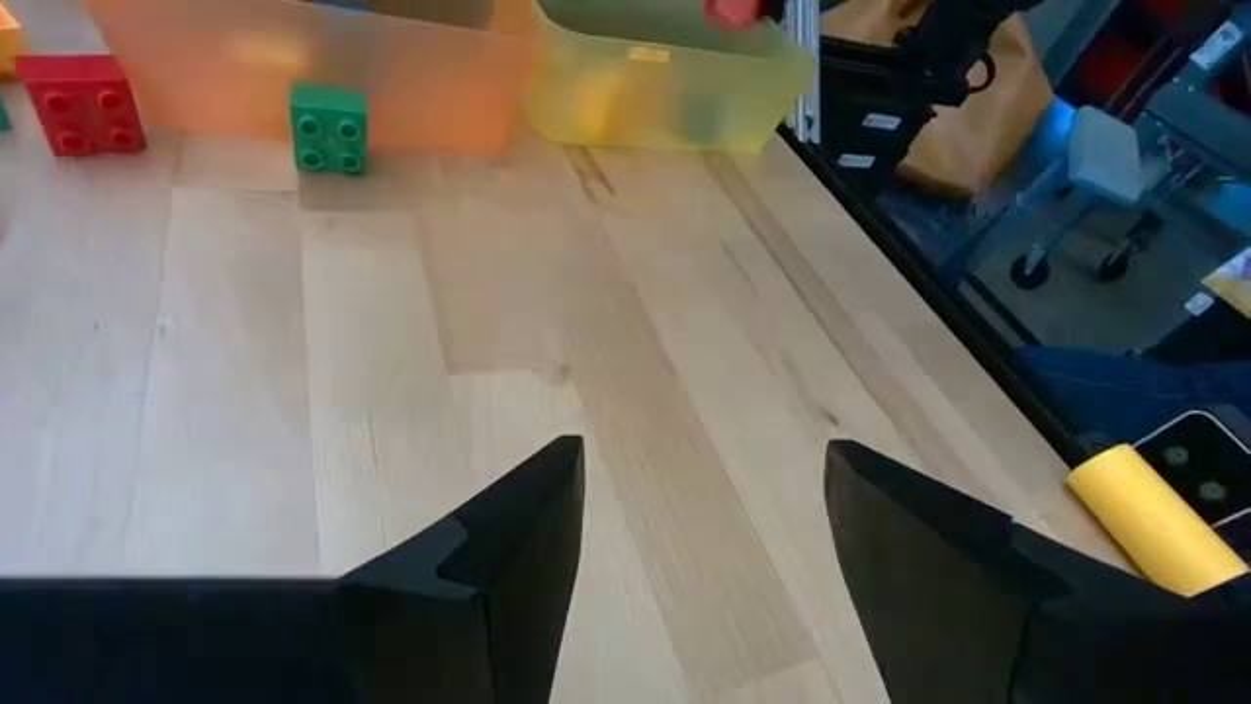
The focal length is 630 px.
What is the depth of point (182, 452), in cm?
18.9
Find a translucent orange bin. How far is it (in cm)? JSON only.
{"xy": [215, 55], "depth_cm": 26.8}
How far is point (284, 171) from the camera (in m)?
0.289
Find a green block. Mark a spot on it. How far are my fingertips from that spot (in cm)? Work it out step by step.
Where the fingertips would meet: pixel (689, 469), depth ≈ 11.0 cm
Green block: pixel (327, 108), depth ≈ 27.6 cm
Forward = object depth - fingertip depth = 27.6 - 11.0 = 16.6 cm
Right of the fingertips ≈ -14.4 cm
Down from the fingertips ≈ -12.9 cm
Total distance = √(forward² + right² + down²) = √(16.6² + (-14.4)² + (-12.9)²) = 25.5 cm
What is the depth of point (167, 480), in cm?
18.2
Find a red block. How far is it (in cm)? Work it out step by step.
Position in the image: (75, 85)
Opposite edges: (79, 55), (83, 154)
Apparent size = √((83 - 79)² + (154 - 55)²) = 99 px
Physical size ≈ 3.8 cm
Distance from the camera = focal length · physical size / apparent size = 630 · 3.8 / 99 = 24.2 cm
